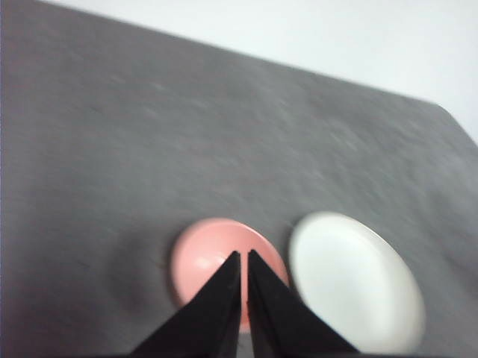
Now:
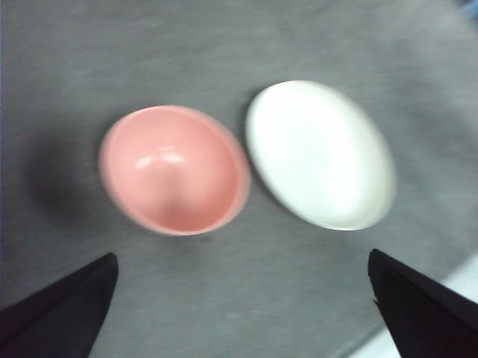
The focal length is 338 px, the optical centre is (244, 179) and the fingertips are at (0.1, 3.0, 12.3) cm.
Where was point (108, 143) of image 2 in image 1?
[182, 247]
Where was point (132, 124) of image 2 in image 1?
[204, 233]
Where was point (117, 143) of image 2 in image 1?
[189, 247]
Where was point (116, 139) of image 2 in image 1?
[189, 244]
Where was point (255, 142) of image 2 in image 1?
[296, 263]
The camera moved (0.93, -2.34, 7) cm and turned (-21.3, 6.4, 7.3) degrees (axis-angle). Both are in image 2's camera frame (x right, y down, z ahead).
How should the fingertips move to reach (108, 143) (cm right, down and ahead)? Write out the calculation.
In image 1: (182, 247)
Lens distortion: small
Without the rotation = (182, 247) rotated by (21.3, -6.4, -7.3) degrees = (144, 130)
Parallax in x = 144 - 108 = 36 px
Pixels from centre = 144 - 244 = -100 px
Depth = (focal length * move right - pixels from centre * move ahead) / parallax = (338 * 0.93 - (-100) * 7) / 36 = (314.34 - (-700)) / 36 = 1014.34 / 36 = 28.2 cm
Right of the camera = (x - centre x) * depth / focal length = (108 - 244) * 28.2 / 338 = -11.3 cm
Down from the camera = (y - centre y) * depth / focal length = (143 - 179) * 28.2 / 338 = -3.0 cm
From the fingertips = (right, down, depth) - fingertips = (-11.3, -3.0, 28.2) - (0.1, 3.0, 12.3) = (-11.4, -6.0, 15.9) cm
Is that point where the fingertips would close? no
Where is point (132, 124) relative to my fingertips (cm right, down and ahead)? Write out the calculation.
In image 1: (204, 233)
Lens distortion: small
Without the rotation = (204, 233) rotated by (21.3, -6.4, -7.3) degrees = (163, 113)
Parallax in x = 163 - 132 = 31 px
Pixels from centre = 163 - 244 = -81 px
Depth = (focal length * move right - pixels from centre * move ahead) / parallax = (338 * 0.93 - (-81) * 7) / 31 = (314.34 - (-567)) / 31 = 881.34 / 31 = 28.4 cm
Right of the camera = (x - centre x) * depth / focal length = (132 - 244) * 28.4 / 338 = -9.4 cm
Down from the camera = (y - centre y) * depth / focal length = (124 - 179) * 28.4 / 338 = -4.6 cm
From the fingertips = (right, down, depth) - fingertips = (-9.4, -4.6, 28.4) - (0.1, 3.0, 12.3) = (-9.5, -7.6, 16.1) cm
Is that point where the fingertips would close? no
